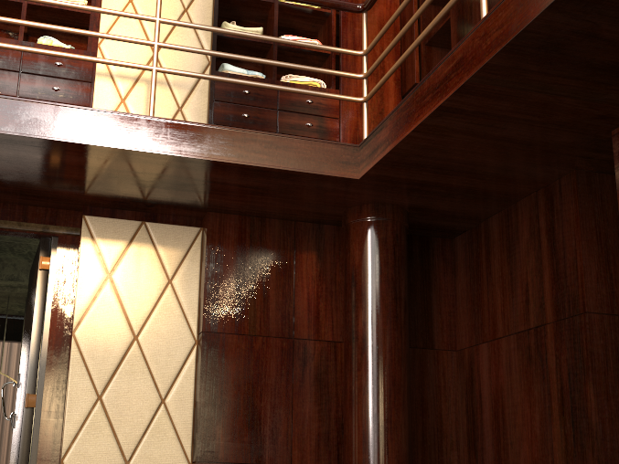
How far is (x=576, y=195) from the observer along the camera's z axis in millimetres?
3452

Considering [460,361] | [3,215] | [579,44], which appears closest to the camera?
[579,44]

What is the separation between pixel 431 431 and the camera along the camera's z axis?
4073mm

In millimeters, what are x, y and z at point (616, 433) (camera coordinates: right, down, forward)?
(1181, 778, 3180)

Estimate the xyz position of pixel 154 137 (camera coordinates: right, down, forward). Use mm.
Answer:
(-646, -393, 3355)

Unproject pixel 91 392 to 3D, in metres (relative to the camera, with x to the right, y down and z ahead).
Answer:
(-1.01, 0.75, 3.69)

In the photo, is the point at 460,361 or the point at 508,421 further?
the point at 460,361

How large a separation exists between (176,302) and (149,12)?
5.20ft

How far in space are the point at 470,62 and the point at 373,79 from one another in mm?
2018

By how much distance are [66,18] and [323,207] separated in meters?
1.81

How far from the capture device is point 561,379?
339cm

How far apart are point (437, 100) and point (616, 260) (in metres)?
1.10

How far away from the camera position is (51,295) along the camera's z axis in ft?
12.8

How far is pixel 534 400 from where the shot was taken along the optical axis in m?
3.56

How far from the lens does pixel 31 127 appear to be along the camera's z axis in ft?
10.5

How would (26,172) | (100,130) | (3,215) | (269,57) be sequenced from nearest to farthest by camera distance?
(100,130) < (26,172) < (3,215) < (269,57)

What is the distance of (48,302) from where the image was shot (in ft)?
12.7

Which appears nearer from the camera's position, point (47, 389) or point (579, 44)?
point (579, 44)

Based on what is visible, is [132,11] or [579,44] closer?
[579,44]

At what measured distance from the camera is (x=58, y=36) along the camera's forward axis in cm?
453

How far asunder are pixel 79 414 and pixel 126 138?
1306 millimetres

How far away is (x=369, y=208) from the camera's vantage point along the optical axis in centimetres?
391

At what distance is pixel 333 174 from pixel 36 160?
1.28m
